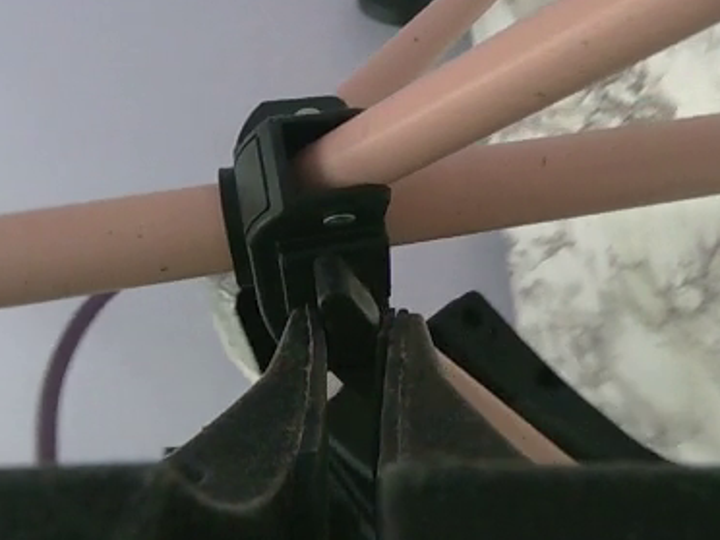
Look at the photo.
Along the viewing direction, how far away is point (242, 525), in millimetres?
The camera is 52 millimetres from point (242, 525).
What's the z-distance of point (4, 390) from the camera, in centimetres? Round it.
Depth: 76 centimetres.
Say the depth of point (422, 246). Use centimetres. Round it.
80 centimetres.
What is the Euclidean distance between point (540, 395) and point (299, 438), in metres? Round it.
Roughly 0.16 metres in a straight line.
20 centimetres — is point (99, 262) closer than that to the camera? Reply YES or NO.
YES
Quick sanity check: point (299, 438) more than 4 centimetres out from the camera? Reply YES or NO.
YES
